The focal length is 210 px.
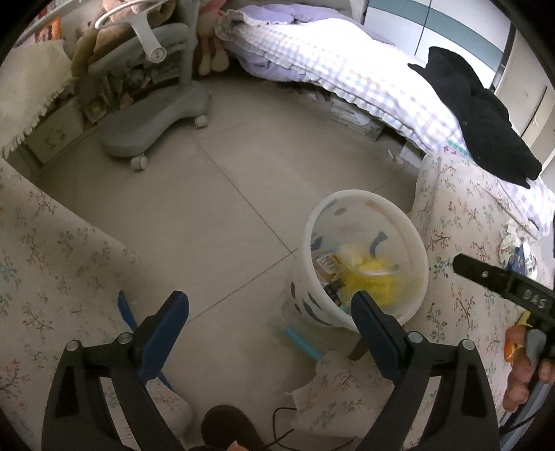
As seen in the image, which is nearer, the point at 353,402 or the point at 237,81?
the point at 353,402

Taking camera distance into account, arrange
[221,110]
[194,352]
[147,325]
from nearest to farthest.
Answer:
[147,325]
[194,352]
[221,110]

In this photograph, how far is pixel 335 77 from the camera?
549mm

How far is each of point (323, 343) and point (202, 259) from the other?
34.5 cm

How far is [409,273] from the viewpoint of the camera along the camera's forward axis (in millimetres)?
250

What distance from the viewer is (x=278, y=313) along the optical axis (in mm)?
463

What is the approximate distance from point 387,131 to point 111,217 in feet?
4.076

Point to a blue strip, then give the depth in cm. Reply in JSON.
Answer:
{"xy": [301, 342], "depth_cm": 32.5}

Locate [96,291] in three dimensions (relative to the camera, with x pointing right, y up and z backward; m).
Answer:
(-0.324, -0.105, -0.286)

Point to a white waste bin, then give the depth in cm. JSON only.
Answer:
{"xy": [364, 208], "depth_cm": 28.2}

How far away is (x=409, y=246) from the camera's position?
10.13 inches

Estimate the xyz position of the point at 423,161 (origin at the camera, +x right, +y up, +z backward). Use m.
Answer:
(0.427, 0.206, -0.462)

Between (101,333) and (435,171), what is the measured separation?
71.8cm

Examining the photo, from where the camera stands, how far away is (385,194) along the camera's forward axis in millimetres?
666

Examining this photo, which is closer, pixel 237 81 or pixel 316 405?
pixel 316 405

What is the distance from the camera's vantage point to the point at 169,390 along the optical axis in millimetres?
310

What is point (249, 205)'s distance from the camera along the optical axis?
1.970 feet

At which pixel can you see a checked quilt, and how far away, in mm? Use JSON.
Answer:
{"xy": [347, 76], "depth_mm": 514}

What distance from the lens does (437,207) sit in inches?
11.05

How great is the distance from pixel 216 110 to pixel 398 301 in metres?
0.988

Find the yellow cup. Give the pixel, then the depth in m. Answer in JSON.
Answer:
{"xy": [367, 274], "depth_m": 0.290}
